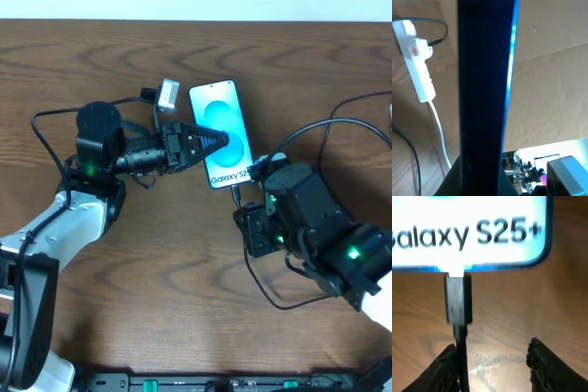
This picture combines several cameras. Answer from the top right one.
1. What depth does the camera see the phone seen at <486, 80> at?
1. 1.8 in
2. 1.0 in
1
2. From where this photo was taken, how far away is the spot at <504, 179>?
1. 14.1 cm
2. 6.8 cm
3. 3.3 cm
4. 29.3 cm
2
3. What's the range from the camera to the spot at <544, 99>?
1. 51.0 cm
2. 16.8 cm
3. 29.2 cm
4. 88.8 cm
4
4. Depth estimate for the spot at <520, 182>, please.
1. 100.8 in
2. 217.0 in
1
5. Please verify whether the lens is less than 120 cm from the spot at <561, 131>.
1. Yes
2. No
1
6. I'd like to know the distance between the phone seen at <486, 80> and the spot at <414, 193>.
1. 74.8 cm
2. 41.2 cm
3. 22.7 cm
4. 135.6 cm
2
